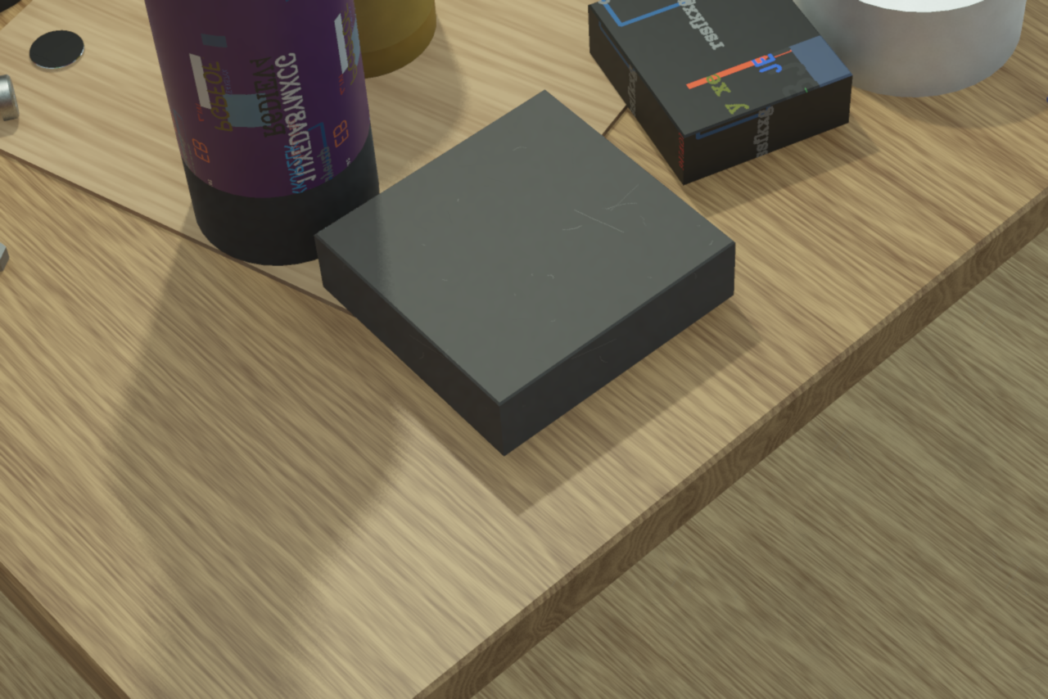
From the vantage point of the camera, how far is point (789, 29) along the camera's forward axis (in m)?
0.955

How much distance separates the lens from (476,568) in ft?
2.736

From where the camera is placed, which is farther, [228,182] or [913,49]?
[913,49]

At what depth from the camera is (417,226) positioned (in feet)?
2.926

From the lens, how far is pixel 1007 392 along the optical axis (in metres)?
1.900

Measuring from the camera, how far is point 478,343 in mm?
854

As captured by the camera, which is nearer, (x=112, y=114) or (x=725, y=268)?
(x=725, y=268)

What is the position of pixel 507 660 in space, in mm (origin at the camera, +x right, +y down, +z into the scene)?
(-6, 111, 833)

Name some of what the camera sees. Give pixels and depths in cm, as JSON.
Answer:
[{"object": "box", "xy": [720, 77], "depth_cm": 93.9}]

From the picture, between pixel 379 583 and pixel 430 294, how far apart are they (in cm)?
11.2

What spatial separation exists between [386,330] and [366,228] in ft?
0.132

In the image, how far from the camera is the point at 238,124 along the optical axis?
0.864 metres

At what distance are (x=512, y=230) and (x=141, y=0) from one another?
0.241 metres

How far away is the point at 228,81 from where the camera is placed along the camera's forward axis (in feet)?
2.777

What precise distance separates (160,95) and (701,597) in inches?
35.53

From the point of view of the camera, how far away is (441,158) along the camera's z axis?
914mm

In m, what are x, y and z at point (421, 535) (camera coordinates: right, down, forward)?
(-0.037, 0.067, 0.844)
